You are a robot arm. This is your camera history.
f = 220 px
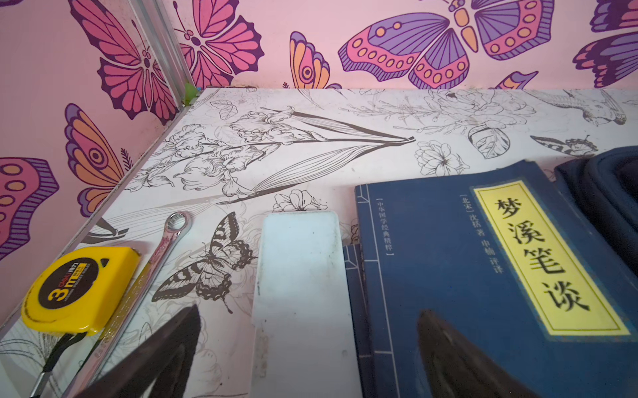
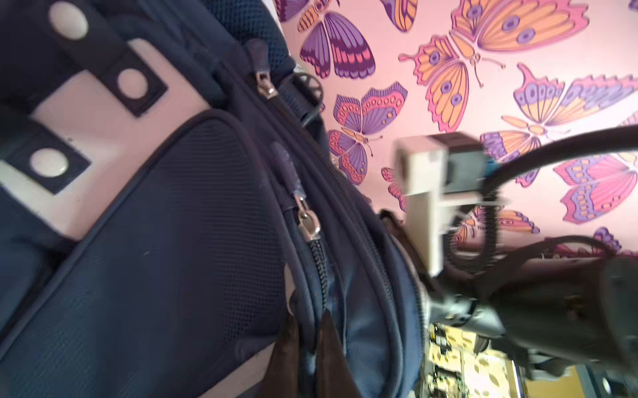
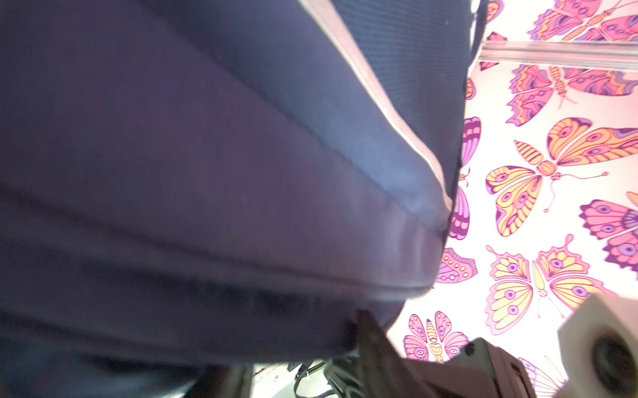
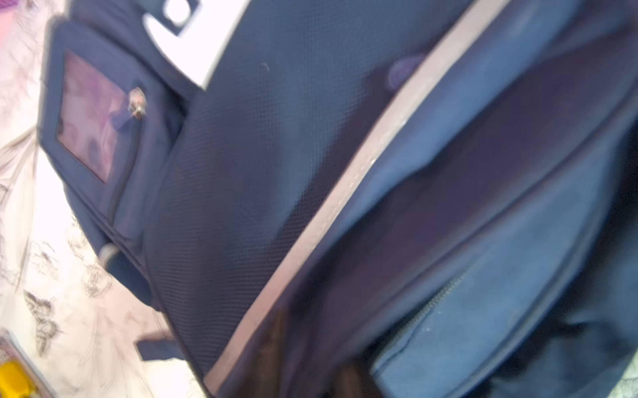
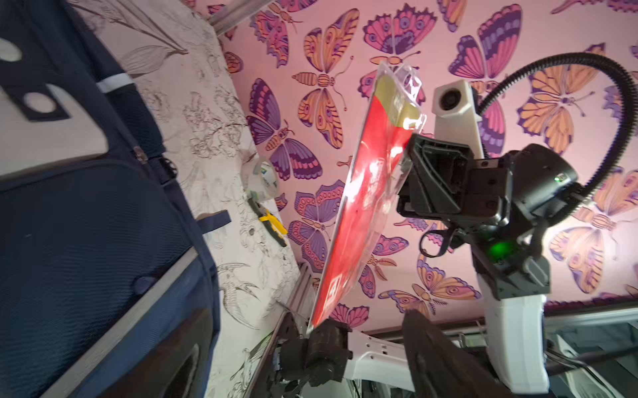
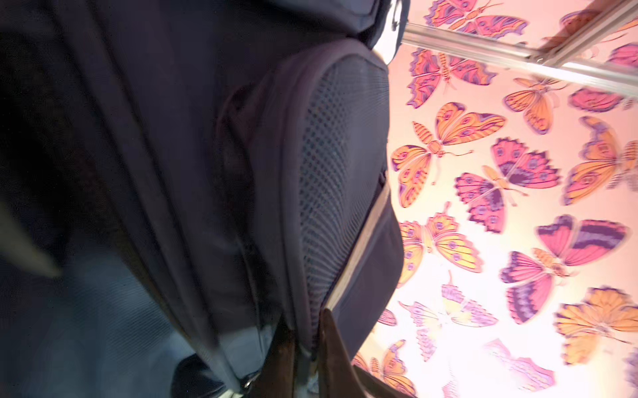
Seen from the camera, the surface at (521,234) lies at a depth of 59cm.
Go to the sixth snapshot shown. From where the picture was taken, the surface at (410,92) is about 66cm away.
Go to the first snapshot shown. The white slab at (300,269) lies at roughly 16cm from the camera.
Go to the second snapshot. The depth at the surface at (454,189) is 14cm.
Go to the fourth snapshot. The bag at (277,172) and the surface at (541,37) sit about 10cm from each other.
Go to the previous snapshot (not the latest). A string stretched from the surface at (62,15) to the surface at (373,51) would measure 59cm.
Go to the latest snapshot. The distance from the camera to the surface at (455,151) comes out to 63cm.
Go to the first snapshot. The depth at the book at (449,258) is 15cm.
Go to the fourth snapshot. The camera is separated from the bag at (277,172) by 11cm.
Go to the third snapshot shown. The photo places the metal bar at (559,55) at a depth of 55cm.
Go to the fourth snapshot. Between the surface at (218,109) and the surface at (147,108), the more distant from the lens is the surface at (147,108).
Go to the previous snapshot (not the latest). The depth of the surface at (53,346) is 12cm.
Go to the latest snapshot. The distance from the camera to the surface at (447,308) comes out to 64cm.
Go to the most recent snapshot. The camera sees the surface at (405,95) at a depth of 66cm.
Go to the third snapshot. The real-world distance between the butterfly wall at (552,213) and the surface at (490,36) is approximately 46cm.
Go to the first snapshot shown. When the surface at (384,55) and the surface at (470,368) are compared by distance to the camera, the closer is the surface at (470,368).
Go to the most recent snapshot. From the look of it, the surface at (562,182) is 56cm from the camera.
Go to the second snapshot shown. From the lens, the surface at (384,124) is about 56cm away.
